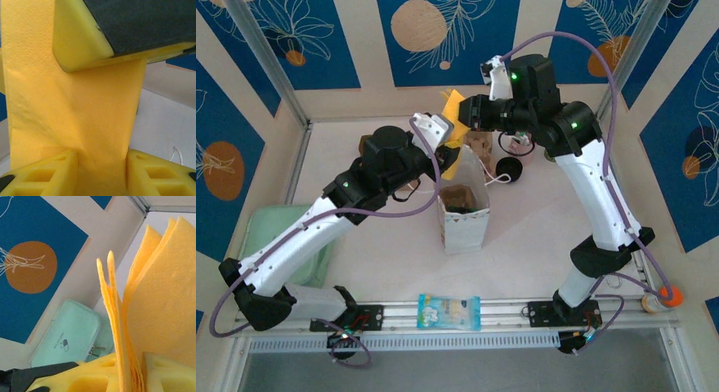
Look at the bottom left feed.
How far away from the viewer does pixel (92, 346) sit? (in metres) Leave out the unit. 0.635
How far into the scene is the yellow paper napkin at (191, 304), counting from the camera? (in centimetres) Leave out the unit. 11.3
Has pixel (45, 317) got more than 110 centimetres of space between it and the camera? no
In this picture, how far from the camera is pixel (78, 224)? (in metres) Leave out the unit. 0.765
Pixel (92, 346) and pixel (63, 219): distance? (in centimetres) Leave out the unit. 40.0
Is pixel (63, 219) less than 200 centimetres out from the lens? yes
